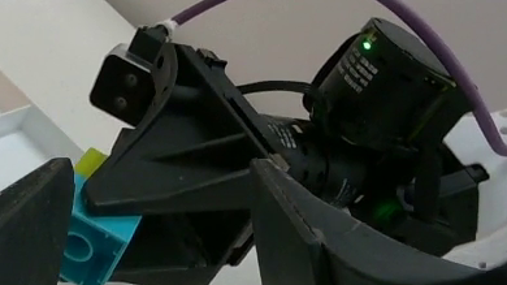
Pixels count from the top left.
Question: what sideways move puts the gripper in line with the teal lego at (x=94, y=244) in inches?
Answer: left: 1.1

